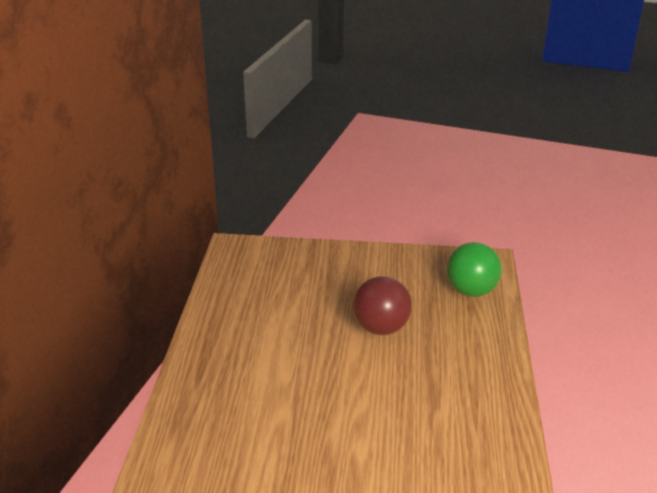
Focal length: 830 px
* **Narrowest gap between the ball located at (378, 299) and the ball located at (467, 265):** 6.9 cm
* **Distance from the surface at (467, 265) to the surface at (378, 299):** 12.9 cm
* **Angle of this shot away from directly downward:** 57 deg
